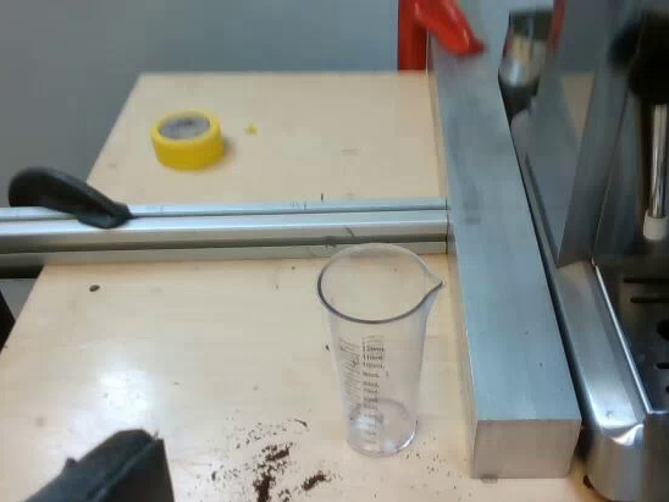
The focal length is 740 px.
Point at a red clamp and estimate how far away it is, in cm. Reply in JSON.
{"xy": [448, 29], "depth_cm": 64.0}
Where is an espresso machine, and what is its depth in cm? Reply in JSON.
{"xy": [643, 127], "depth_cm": 37.1}
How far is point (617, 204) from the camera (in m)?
0.409
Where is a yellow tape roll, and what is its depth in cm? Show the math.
Position in the image: (186, 137)
Edges: (151, 140), (221, 140)
Size in pixels = 221 - 151 = 70 px
Actual size ≈ 5.4 cm
Distance from the camera = focal length · actual size / size in pixels = 740 · 5.4 / 70 = 57.1 cm
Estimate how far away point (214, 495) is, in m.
0.386
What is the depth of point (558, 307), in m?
0.416
